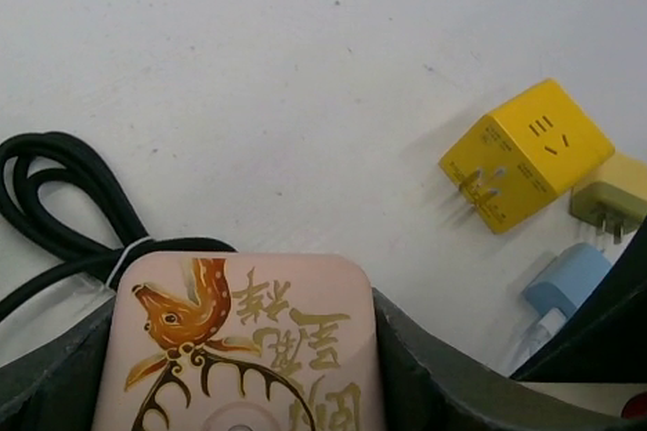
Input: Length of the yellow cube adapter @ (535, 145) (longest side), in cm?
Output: about 8.0cm
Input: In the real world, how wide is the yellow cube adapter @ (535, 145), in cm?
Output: about 5.6cm
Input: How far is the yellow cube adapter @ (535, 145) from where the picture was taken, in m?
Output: about 0.289m
